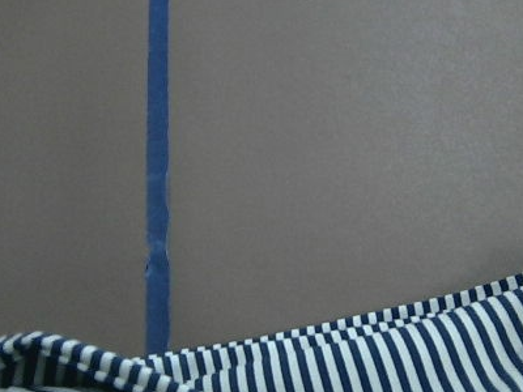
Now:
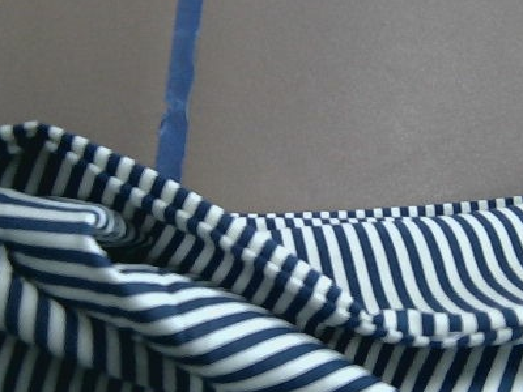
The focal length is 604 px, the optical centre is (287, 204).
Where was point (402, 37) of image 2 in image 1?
[348, 144]
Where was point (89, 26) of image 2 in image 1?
[74, 185]
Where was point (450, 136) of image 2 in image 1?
[401, 235]
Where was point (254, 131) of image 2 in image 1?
[227, 260]
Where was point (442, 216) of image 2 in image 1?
[400, 315]
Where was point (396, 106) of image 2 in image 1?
[350, 214]
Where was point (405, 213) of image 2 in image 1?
[368, 317]
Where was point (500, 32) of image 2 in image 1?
[438, 122]
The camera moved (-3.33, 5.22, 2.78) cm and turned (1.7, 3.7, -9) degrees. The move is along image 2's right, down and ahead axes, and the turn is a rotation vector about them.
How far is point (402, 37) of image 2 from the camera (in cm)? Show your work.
Same point in image 1: (348, 144)
Lens distortion: small
Without the rotation = (348, 144) rotated by (-1.7, -3.7, 9) degrees = (316, 169)
Disparity in y = 169 - 37 = 132 px
Pixels from centre = 169 - 204 = -35 px
Depth = (focal length * move down - pixels from centre * move ahead) / disparity = (604 * 5.22 - (-35) * 2.78) / 132 = (3152.88 - (-97.3)) / 132 = 3250.18 / 132 = 24.6 cm
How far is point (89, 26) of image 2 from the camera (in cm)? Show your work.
Same point in image 1: (74, 185)
Lens distortion: small
Without the rotation = (74, 185) rotated by (-1.7, -3.7, 9) degrees = (34, 166)
Disparity in y = 166 - 26 = 140 px
Pixels from centre = 166 - 204 = -38 px
Depth = (focal length * move down - pixels from centre * move ahead) / disparity = (604 * 5.22 - (-38) * 2.78) / 140 = (3152.88 - (-105.64)) / 140 = 3258.52 / 140 = 23.3 cm
